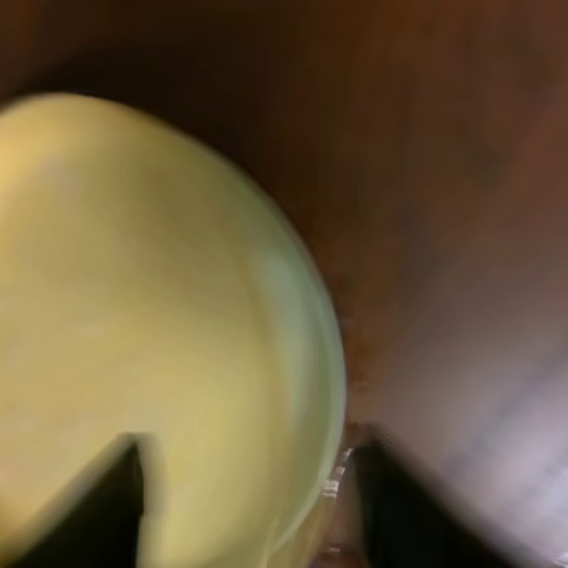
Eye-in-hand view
jaw tips to the yellow plate at (85, 300) forward along the gripper's axis (centimeters): 11
end effector lateral offset to the yellow plate at (85, 300) (centimeters): left: 6
